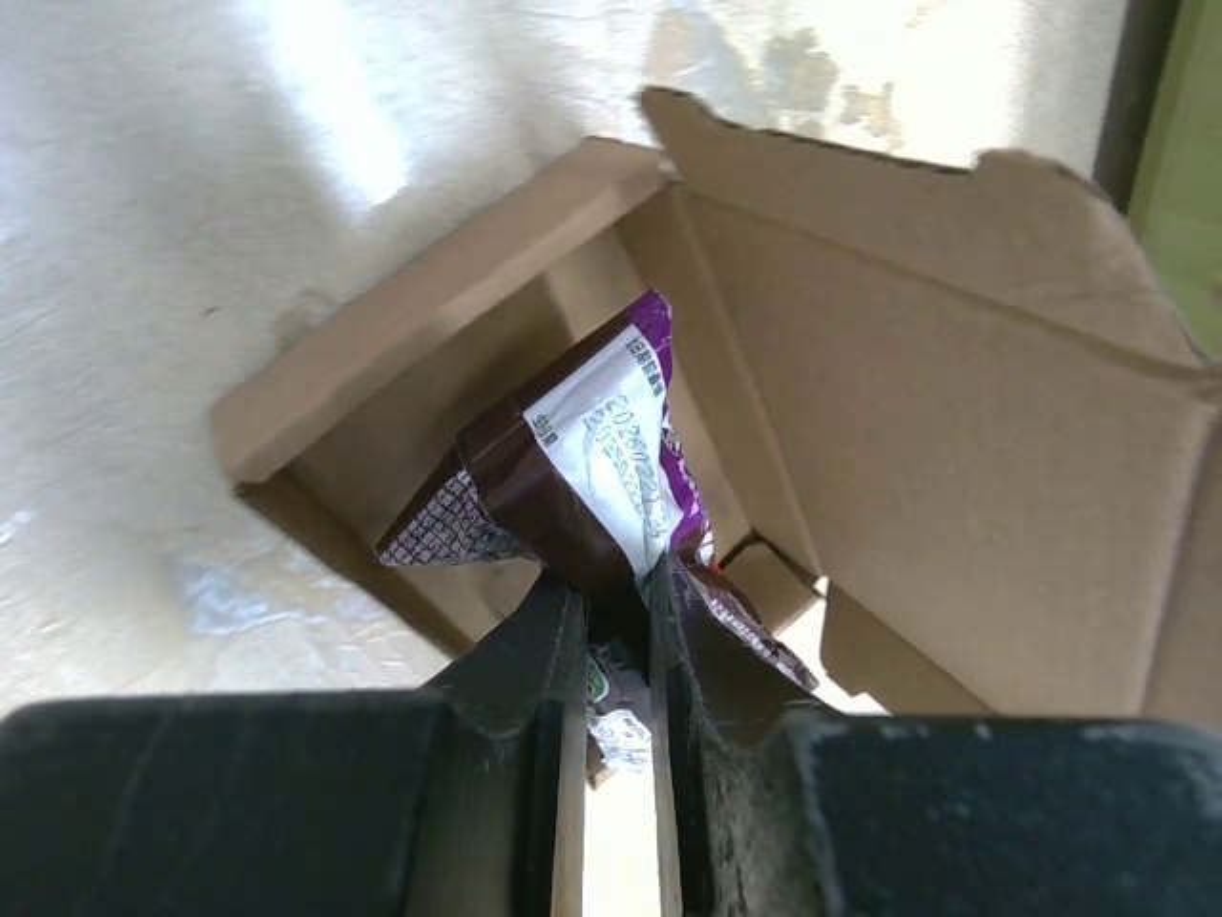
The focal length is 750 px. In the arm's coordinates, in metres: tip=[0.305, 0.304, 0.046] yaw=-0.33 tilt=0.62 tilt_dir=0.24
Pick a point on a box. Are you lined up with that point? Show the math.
Box: at (948, 396)
Where the gripper would land if lowered straight down: (547, 483)
Offset right in the picture ≈ 0.020 m
Offset up in the picture ≈ 0.051 m
Picture right, in the arm's axes = (cos(yaw), sin(yaw)) = (cos(-0.33), sin(-0.33)) = (0.946, -0.324)
Picture up, in the arm's axes = (-sin(yaw), cos(yaw)) = (0.324, 0.946)
Move = offset right × picture right + offset up × picture up = 0.020 × (0.946, -0.324) + 0.051 × (0.324, 0.946) = (0.035, 0.042) m
Goal = tip + move = (0.305, 0.304) + (0.035, 0.042) = (0.340, 0.346) m
Length of the move = √(0.035² + 0.042²) = 0.055 m
Lined up (within 0.02 m)? 0.055 ≥ 0.02, so no
